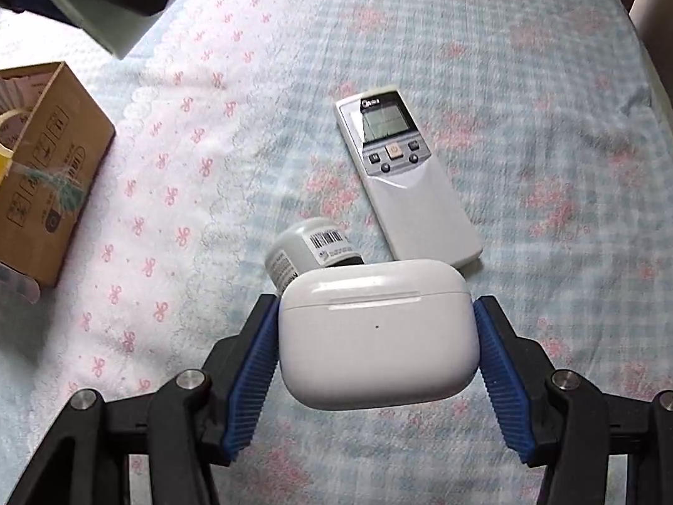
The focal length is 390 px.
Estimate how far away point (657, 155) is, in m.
0.297
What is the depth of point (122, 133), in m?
0.304
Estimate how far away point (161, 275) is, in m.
0.257
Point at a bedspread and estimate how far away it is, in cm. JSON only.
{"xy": [531, 42], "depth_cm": 35.0}
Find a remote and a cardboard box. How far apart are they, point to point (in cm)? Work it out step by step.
Remote: at (406, 180), depth ≈ 27.9 cm
Cardboard box: at (51, 180), depth ≈ 22.6 cm
Difference across the image ≈ 28.1 cm
Depth difference = 27.9 - 22.6 = 5.3 cm
Total distance = √(difference across the image² + depth difference²) = √(28.1² + 5.3²) = 28.6 cm
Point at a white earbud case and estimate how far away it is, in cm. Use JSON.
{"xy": [377, 334], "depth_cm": 10.7}
